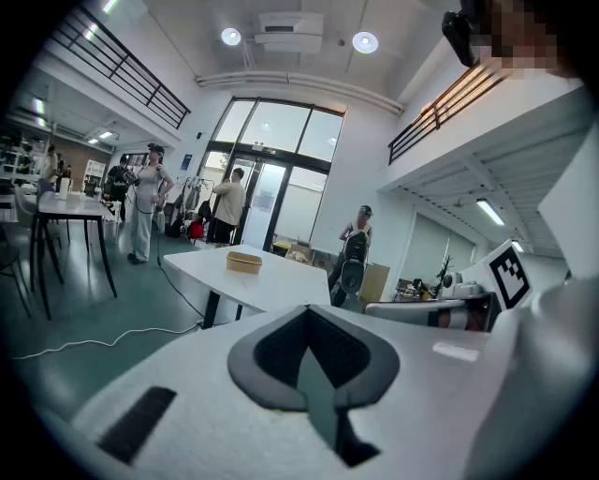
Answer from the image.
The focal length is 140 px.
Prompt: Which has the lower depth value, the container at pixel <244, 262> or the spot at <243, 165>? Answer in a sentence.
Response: The container at pixel <244, 262> sits closer.

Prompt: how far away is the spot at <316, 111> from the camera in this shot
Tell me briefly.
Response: Around 3.11 meters.

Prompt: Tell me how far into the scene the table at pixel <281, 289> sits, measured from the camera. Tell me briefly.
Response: Close to 0.54 meters.

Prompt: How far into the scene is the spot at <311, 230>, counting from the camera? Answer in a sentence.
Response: It's 3.25 meters away.

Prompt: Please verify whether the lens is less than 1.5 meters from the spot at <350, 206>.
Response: No

